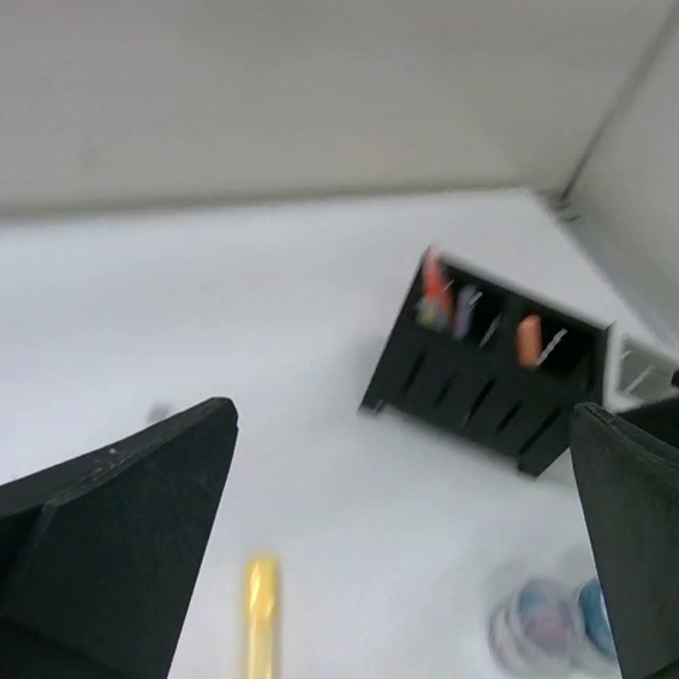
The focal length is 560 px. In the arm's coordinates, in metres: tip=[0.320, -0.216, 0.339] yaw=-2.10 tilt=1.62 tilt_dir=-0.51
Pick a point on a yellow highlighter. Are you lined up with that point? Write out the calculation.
Yellow highlighter: at (263, 572)
Where the gripper would land if it went straight down: (264, 673)
Error right in the image ≈ -0.014 m
Error up in the image ≈ 0.061 m
Image right, in the arm's axes = (cos(yaw), sin(yaw)) = (cos(-2.10), sin(-2.10)) = (-0.505, -0.863)
Image up, in the arm's axes = (-sin(yaw), cos(yaw)) = (0.863, -0.505)
Move = error right × image right + error up × image up = -0.014 × (-0.505, -0.863) + 0.061 × (0.863, -0.505) = (0.060, -0.019) m
Goal = tip + move = (0.320, -0.216) + (0.060, -0.019) = (0.380, -0.235) m
Length of the move = √(0.060² + (-0.019)²) = 0.063 m
Lined up (within 0.02 m)? 0.063 ≥ 0.02, so no
